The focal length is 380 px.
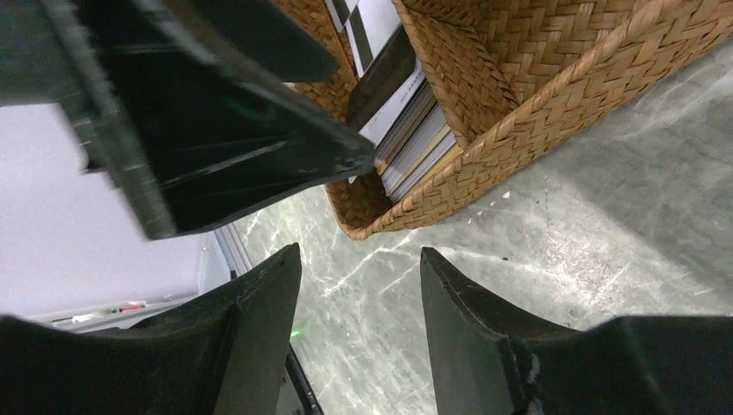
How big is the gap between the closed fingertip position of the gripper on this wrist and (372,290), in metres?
0.171

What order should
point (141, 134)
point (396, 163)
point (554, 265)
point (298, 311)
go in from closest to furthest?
point (141, 134), point (554, 265), point (396, 163), point (298, 311)

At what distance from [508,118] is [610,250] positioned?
0.086 m

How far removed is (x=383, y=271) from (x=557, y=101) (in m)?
0.198

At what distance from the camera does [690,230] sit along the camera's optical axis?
0.147 m

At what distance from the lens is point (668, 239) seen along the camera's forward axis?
153 mm

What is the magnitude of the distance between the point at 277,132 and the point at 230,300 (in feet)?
0.208

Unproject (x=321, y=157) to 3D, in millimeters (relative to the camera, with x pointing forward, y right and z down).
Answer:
(144, -20, -18)

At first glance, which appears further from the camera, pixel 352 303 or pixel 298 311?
pixel 298 311

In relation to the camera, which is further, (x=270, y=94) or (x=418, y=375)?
(x=418, y=375)

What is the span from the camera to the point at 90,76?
0.088 metres

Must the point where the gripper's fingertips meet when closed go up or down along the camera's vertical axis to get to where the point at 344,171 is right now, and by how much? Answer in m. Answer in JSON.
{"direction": "up", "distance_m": 0.033}

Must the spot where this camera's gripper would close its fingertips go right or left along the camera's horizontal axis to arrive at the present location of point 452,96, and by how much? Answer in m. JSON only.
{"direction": "right", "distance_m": 0.040}

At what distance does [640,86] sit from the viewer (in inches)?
5.45

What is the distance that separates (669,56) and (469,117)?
0.231ft

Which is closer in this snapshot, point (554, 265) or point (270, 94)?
point (270, 94)

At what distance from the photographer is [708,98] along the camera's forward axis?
0.139 meters

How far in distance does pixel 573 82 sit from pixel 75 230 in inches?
26.32

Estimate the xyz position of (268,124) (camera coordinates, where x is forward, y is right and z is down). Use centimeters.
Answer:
(12.6, -3.5, -2.7)

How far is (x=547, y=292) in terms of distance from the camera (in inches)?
7.65

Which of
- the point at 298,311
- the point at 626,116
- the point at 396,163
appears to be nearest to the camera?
the point at 626,116

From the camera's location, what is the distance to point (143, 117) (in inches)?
4.20

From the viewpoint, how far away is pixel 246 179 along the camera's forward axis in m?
0.138

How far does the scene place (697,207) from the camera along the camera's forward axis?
0.145m

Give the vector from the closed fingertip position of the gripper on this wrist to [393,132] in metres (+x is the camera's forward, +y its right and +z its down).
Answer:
(0.059, 0.017, -0.059)

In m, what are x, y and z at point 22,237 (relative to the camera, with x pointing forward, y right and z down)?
(0.514, -0.486, 0.044)

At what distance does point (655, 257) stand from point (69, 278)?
2.499ft
